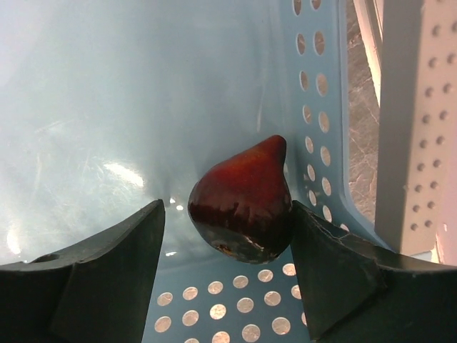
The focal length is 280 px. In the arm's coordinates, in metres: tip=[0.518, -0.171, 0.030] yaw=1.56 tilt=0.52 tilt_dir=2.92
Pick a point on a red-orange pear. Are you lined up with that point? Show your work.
Red-orange pear: pixel (240, 203)
Spot straight below the gripper: (225, 203)
Error right in the image ~ 0.005 m
Error up in the image ~ 0.010 m
Image right, in the arm's axes = (cos(yaw), sin(yaw)) = (cos(1.56), sin(1.56)) = (0.011, 1.000)
Image up, in the arm's axes = (-sin(yaw), cos(yaw)) = (-1.000, 0.011)
Move = error right * image right + error up * image up = 0.005 * (0.011, 1.000) + 0.010 * (-1.000, 0.011) = (-0.010, 0.005) m
Goal = tip + move = (0.518, -0.171) + (-0.010, 0.005) = (0.508, -0.166) m
Length of the move = sqrt((-0.010)**2 + 0.005**2) = 0.011 m
Lined up (within 0.02 m)? 0.011 < 0.02, so yes
